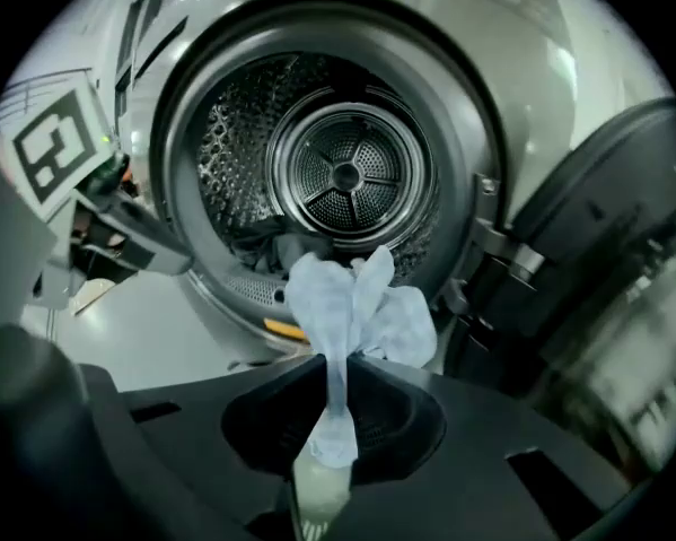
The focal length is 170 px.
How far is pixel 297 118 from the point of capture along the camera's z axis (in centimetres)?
43.7

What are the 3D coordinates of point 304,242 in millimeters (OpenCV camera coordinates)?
(-69, -57, 339)

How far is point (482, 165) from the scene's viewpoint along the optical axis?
4.02 inches

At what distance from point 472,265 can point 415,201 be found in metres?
0.448

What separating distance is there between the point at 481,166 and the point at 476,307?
12.2 centimetres

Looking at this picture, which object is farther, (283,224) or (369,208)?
(369,208)

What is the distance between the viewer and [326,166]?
54.2cm

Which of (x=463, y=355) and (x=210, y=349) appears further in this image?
(x=210, y=349)

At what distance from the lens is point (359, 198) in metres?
0.578

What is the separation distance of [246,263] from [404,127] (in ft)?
1.935

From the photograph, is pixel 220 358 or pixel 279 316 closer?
pixel 279 316

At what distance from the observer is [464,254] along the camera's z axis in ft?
0.470

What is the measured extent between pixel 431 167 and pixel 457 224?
437 mm

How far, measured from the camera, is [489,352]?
0.107 metres

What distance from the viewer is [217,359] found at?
45.6 cm

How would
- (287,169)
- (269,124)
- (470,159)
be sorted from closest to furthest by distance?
(470,159)
(269,124)
(287,169)

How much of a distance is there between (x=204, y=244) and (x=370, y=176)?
51.6cm

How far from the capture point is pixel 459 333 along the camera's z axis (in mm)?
145

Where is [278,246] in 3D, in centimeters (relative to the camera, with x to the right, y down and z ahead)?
(-12.6, -5.0, 34.8)

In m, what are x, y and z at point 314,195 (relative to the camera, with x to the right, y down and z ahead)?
(-0.089, -0.282, 0.612)

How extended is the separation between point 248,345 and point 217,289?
0.464 feet

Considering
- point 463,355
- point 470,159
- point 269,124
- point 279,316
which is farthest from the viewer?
point 269,124

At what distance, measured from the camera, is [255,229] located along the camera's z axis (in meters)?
0.431
